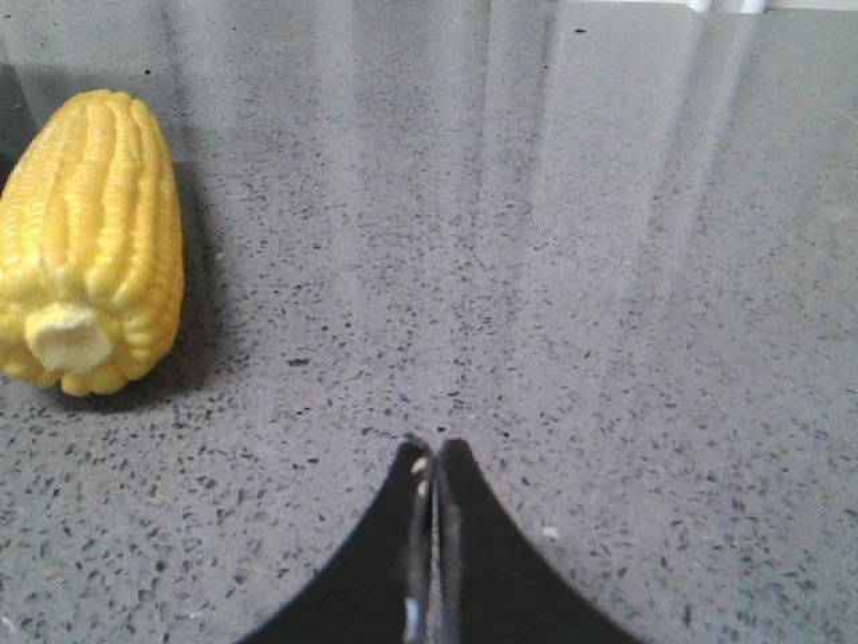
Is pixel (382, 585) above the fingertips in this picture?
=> no
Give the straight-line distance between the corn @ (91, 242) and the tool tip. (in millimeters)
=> 111 mm
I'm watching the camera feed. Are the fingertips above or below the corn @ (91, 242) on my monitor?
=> below
